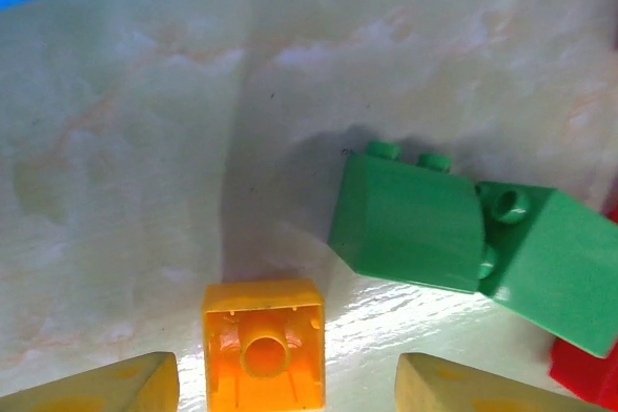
If the green brick @ x=553, y=275 were moved slightly rightward in the frame, would it get farther from the orange lego @ x=264, y=326 in the image?
1: no
2: yes
Answer: 2
If the arm swaps the places of the green brick @ x=553, y=275 and the orange lego @ x=264, y=326, which way does the orange lego @ x=264, y=326 travel in the image, right or left?
1: left
2: right
Answer: 2
